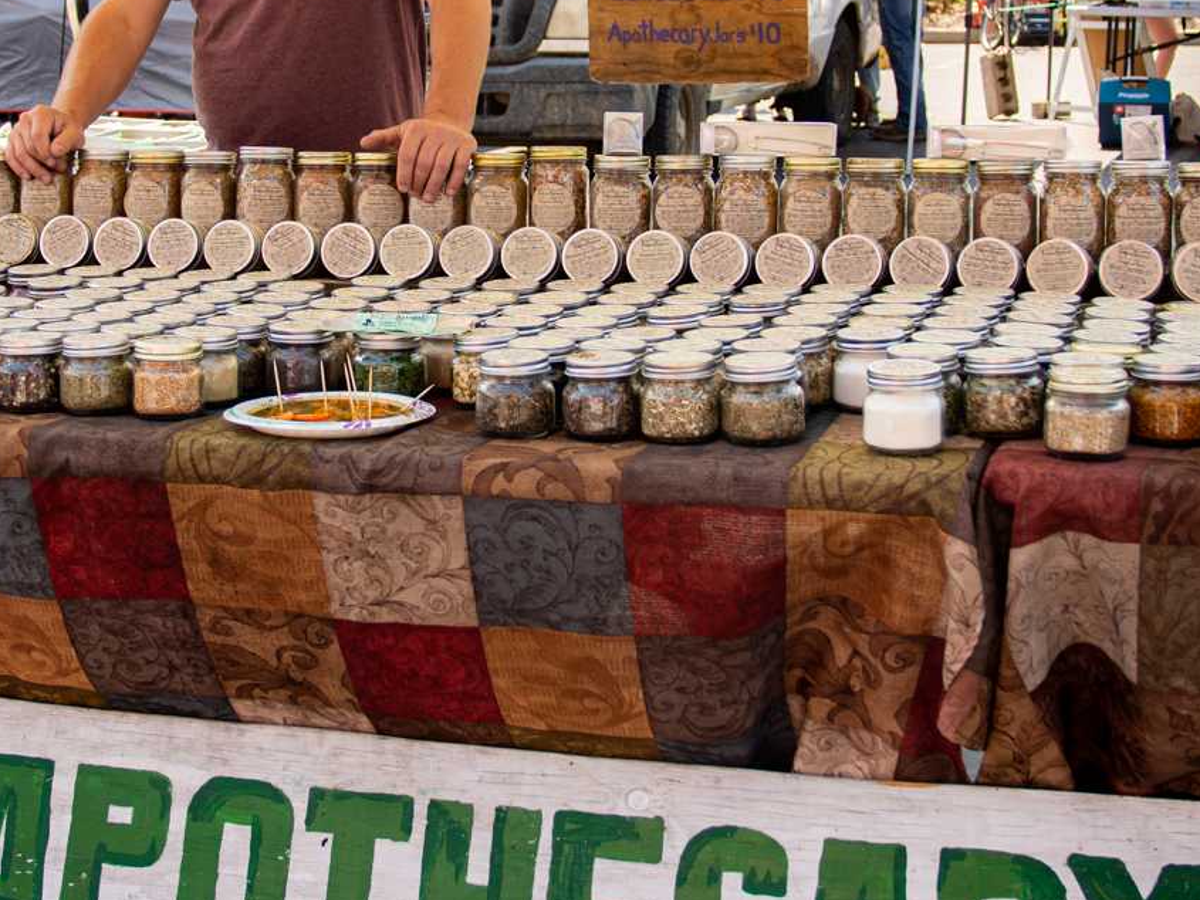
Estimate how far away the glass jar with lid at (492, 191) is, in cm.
304.9
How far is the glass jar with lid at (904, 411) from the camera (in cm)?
224.6
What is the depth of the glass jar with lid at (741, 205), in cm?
299.6
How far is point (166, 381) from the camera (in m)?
2.518
